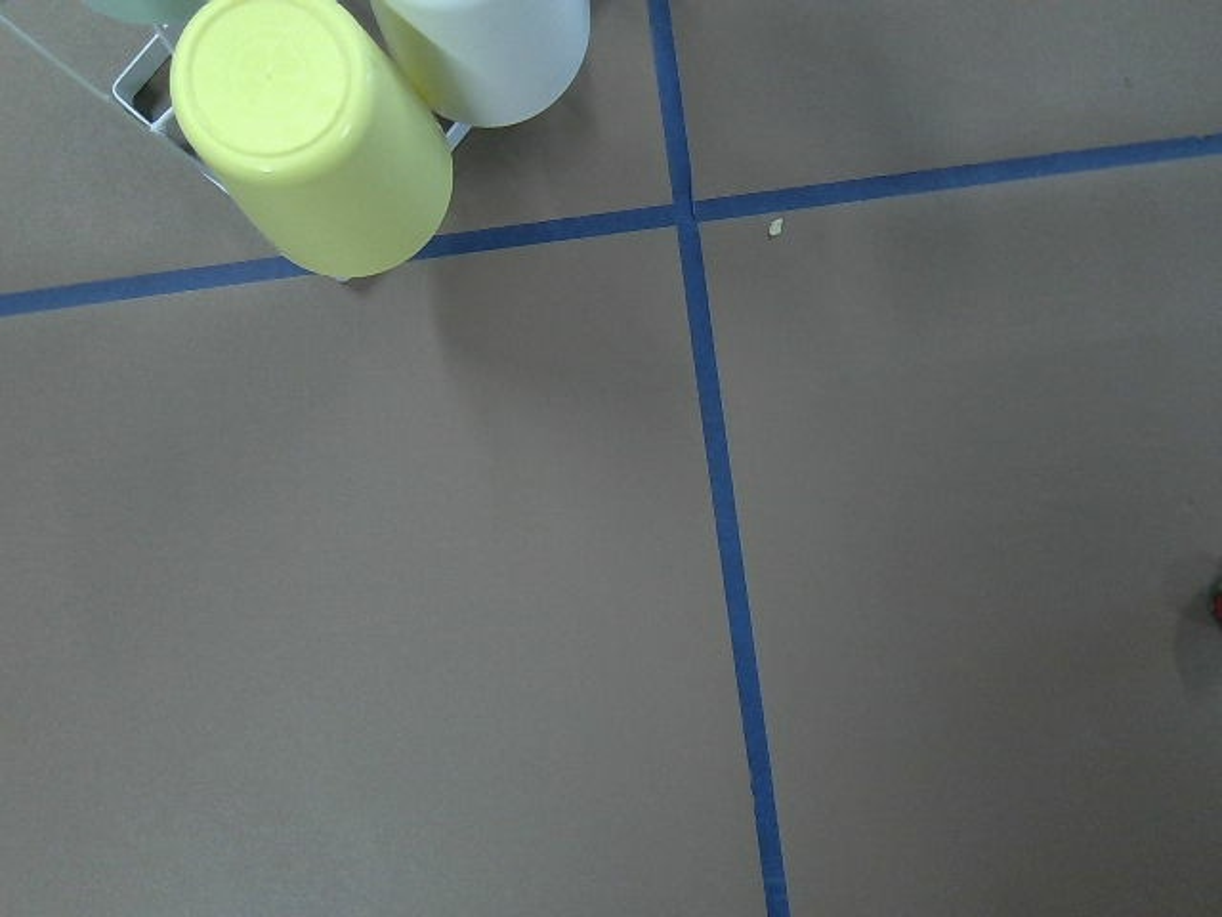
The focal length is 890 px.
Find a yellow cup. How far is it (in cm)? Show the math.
Pixel: (294, 109)
Endpoints: (230, 192), (390, 65)
Size in the image = √((390 - 230)² + (192 - 65)²) = 204 px
True size ≈ 5.8 cm
Distance = focal length × true size / size in the image = 890 × 5.8 / 204 = 25.3 cm
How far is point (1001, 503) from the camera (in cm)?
39.4
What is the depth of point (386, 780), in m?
0.394
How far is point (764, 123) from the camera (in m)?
0.396
